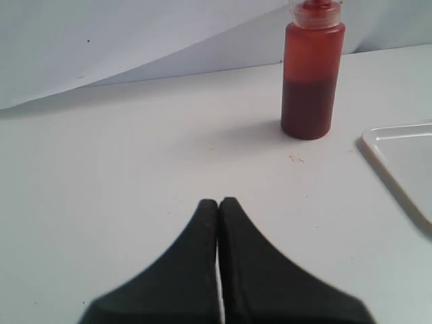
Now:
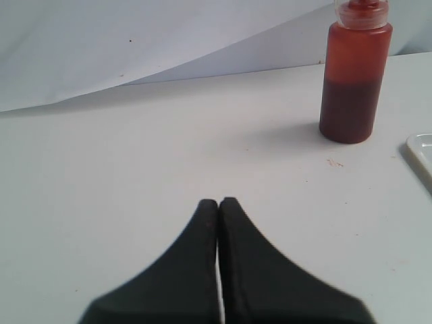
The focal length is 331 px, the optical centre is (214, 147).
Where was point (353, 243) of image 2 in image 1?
[315, 235]
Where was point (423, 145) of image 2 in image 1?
[377, 138]
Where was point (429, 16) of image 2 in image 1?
[381, 15]
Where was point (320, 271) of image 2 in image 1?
hidden
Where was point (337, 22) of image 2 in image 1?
[293, 22]
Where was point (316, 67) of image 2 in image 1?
[275, 67]
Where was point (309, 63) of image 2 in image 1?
[270, 62]
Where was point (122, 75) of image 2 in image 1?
[81, 76]
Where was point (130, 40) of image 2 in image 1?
[88, 41]
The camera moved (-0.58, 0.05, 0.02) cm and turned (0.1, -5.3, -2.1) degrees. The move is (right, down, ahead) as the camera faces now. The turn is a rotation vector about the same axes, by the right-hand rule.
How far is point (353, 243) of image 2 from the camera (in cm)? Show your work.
Match in image 1: (315, 235)
Lens distortion: small
Without the rotation = (315, 235) rotated by (-0.1, 5.3, 2.1) degrees = (346, 243)
Disparity in x = 346 - 353 = -7 px, too small to triangulate
Estimated depth ≈ 31.5 cm
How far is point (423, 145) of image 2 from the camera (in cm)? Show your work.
Match in image 1: (377, 138)
Lens distortion: small
Without the rotation = (377, 138) rotated by (-0.1, 5.3, 2.1) degrees = (417, 145)
Disparity in x = 417 - 423 = -6 px, too small to triangulate
Estimated depth ≈ 42.5 cm
